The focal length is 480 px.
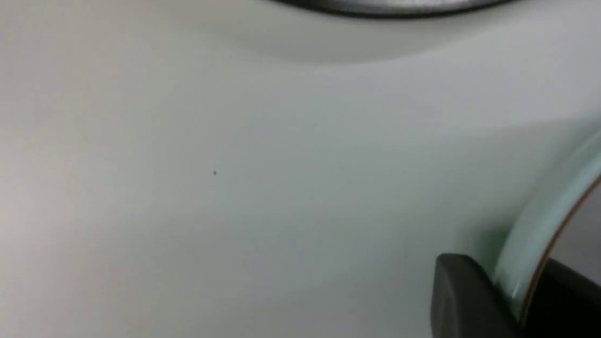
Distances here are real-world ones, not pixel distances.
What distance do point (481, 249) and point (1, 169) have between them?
126mm

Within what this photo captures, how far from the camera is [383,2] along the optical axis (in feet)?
0.398

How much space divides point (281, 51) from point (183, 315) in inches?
2.90

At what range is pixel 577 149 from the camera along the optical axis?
5.23 inches

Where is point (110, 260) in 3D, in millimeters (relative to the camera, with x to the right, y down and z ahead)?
(-49, 24, 125)

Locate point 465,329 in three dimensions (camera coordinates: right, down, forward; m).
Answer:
(0.030, 0.029, 0.088)

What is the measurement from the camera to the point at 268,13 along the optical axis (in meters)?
0.123

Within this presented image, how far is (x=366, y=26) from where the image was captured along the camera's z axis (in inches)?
4.92

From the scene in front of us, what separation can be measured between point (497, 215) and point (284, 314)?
64 millimetres

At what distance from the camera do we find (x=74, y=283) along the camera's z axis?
125mm

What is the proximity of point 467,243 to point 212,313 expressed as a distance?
72 mm

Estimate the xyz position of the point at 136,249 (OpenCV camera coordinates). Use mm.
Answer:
(-42, 21, 126)

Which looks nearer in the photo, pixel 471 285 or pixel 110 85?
pixel 471 285

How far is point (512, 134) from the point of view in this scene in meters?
0.131

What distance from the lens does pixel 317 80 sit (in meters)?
0.126

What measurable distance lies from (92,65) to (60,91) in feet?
0.034

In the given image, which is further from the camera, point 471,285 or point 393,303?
point 393,303

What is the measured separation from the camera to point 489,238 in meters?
0.133

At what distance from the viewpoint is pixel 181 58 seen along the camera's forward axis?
0.122m

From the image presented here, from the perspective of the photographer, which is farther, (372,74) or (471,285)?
(372,74)
